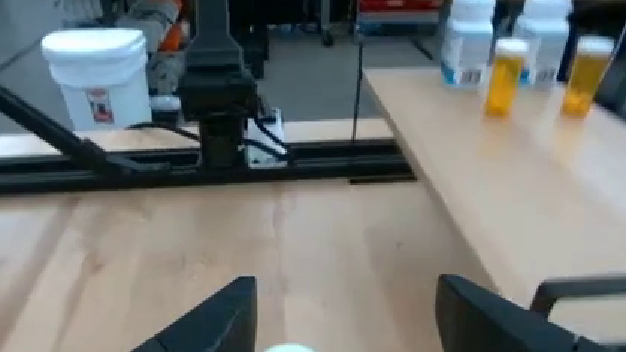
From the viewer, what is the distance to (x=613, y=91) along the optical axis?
315.1 centimetres

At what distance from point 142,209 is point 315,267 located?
0.229 m

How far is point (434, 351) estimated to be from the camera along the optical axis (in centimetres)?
38.5

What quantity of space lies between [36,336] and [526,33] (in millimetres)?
527

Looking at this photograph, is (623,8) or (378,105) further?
(623,8)

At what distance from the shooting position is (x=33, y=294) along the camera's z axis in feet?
1.430

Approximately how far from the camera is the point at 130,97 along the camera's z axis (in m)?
2.339

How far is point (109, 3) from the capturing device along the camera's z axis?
2.436 metres

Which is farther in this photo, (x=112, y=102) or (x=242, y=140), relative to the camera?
(x=112, y=102)

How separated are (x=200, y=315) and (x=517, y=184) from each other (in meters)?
0.295

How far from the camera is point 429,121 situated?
16.65 inches

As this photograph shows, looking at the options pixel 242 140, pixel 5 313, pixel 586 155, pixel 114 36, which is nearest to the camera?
pixel 586 155

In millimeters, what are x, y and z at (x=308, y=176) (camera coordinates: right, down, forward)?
(-7, 2, 624)

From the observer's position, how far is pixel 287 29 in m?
4.729

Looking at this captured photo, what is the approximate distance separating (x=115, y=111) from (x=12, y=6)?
11.784 ft

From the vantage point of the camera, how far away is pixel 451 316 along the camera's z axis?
3.75 inches

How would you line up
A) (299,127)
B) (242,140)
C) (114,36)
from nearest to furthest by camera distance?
(242,140) → (299,127) → (114,36)

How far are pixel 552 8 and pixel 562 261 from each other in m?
0.306

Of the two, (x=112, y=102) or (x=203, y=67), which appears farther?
(x=112, y=102)

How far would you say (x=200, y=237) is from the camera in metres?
0.516

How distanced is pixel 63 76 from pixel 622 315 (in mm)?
2442

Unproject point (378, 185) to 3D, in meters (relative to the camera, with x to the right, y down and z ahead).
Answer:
(0.082, 0.013, 0.615)

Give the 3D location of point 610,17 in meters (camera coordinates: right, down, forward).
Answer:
(1.750, -0.933, 2.948)
